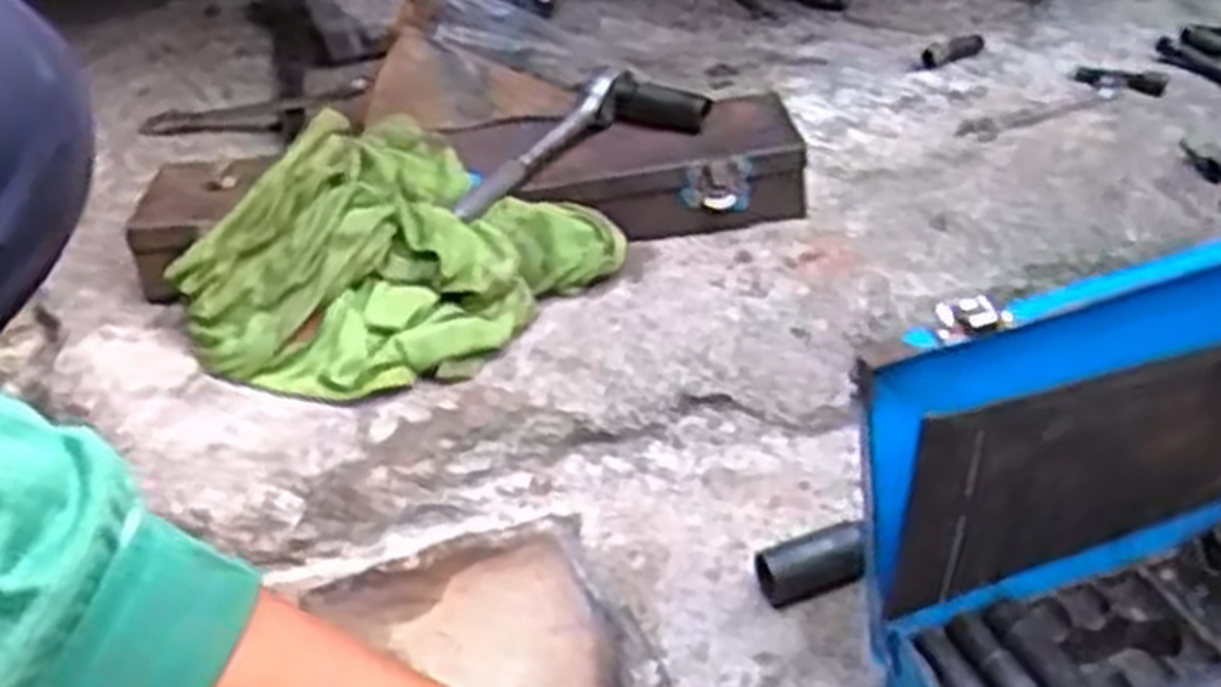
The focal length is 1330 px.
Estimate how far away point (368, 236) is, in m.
0.741
